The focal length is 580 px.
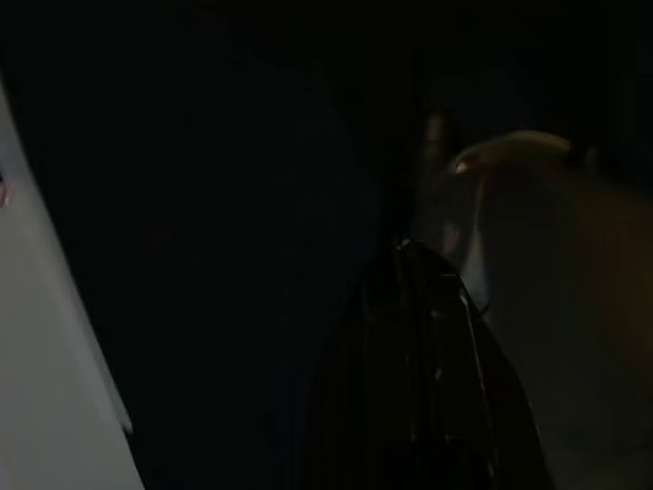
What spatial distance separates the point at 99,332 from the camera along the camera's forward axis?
0.694 m

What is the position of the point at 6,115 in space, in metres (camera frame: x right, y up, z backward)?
(-0.332, 0.136, -0.614)

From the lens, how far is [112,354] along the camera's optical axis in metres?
0.705

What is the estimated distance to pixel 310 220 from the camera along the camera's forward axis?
2.112ft

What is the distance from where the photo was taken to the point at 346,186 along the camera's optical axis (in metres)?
0.627

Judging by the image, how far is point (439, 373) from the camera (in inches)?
3.11

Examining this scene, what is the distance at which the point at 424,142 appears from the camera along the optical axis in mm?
603

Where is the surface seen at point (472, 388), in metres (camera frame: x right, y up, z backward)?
(0.020, -0.020, -0.079)

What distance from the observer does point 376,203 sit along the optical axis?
0.633 meters

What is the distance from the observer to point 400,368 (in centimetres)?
8.1

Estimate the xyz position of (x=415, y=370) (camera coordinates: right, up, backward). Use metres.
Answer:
(0.012, -0.017, -0.080)

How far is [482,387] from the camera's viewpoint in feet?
0.260
